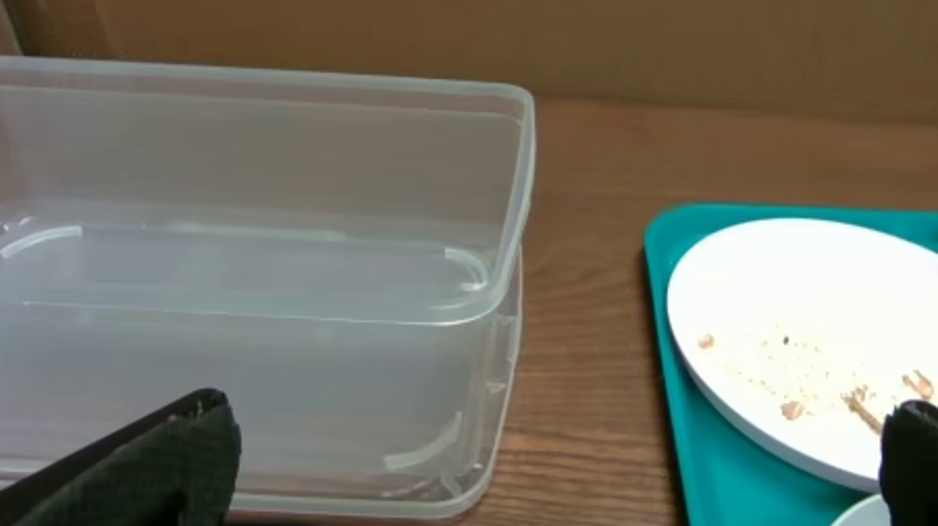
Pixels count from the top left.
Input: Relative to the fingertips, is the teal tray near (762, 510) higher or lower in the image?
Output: lower
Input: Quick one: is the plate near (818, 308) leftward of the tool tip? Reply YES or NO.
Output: NO
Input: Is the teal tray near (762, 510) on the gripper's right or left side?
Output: right
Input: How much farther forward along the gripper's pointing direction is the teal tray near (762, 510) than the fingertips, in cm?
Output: 11.3 centimeters
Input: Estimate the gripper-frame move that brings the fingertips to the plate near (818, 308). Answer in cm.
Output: right 13.9 centimeters, down 14.8 centimeters, forward 23.1 centimeters
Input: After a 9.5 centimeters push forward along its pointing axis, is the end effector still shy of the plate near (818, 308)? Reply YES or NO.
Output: YES
